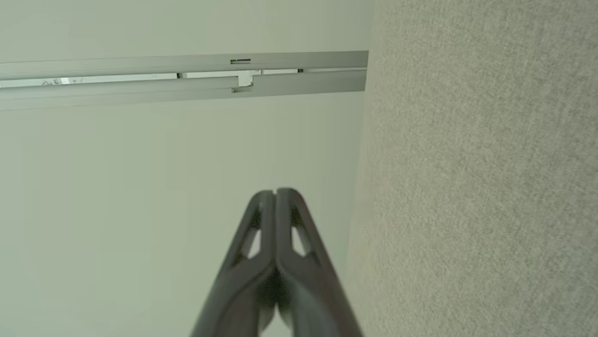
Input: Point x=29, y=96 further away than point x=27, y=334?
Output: Nope
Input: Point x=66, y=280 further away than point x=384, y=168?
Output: Yep
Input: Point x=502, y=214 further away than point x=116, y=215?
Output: Nope
